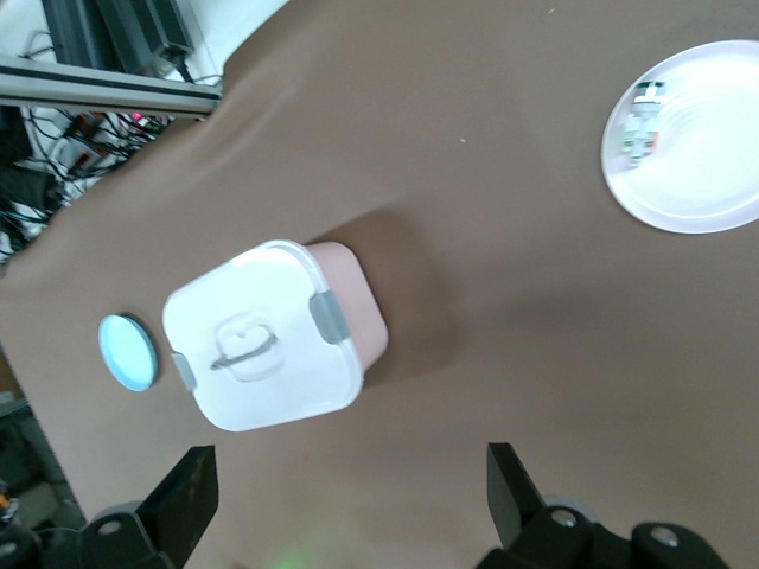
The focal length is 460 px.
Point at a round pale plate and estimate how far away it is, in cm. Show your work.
Pixel: (696, 186)
Endpoints: (680, 53), (680, 231)
Size in pixels = 231 − 53 = 178 px
Physical size ≈ 17.9 cm
Distance from the camera = focal length × physical size / size in pixels = 460 × 17.9 / 178 = 46.3 cm
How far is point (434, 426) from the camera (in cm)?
71.7
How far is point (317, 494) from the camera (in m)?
0.884
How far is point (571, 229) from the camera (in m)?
0.552
